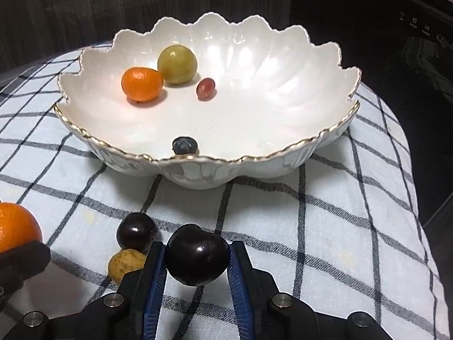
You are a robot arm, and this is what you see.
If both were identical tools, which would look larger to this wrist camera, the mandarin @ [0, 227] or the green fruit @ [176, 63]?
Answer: The mandarin.
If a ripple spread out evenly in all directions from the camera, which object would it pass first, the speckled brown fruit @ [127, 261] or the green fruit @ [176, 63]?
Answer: The speckled brown fruit.
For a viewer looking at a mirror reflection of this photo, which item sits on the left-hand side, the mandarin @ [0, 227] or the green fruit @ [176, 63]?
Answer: The green fruit.
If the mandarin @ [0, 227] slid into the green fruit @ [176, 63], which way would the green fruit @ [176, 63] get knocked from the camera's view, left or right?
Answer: Right.
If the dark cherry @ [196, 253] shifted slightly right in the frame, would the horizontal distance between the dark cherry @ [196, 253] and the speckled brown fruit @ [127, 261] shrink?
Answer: No.
